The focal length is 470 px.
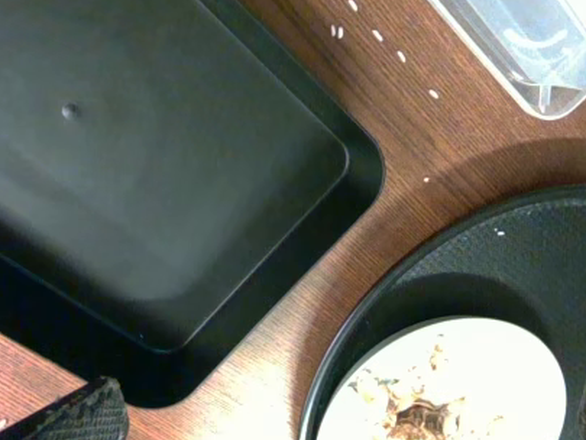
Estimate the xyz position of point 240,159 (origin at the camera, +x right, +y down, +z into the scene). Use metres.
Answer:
(-0.027, -0.033, 0.264)

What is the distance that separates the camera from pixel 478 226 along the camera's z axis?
288mm

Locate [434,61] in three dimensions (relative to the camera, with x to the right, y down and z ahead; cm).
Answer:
(8.1, -9.0, 26.2)

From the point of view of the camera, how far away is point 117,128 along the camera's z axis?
0.833 ft

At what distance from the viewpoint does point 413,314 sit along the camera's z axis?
302 mm

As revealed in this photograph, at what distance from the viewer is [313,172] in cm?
27.0

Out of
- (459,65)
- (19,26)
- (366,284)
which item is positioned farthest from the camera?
(366,284)

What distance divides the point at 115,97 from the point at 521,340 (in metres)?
0.29

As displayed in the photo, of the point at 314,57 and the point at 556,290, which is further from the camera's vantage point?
the point at 556,290

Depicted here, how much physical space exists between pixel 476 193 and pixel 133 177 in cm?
20.1

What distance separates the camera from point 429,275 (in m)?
0.29

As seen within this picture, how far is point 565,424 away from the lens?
1.140 ft

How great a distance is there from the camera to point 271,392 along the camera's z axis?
310 mm

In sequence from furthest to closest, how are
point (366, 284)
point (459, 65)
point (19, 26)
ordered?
1. point (366, 284)
2. point (459, 65)
3. point (19, 26)

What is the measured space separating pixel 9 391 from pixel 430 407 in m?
0.26

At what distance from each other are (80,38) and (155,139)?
0.185 ft

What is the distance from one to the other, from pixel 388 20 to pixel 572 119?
136 mm

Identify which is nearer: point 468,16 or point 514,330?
point 468,16

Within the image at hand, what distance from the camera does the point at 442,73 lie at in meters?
0.26

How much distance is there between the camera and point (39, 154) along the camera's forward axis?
0.25 meters

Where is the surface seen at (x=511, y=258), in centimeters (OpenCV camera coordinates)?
(14.7, 2.6, 29.9)

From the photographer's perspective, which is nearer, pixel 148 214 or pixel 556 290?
pixel 148 214

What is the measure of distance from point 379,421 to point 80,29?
0.28m
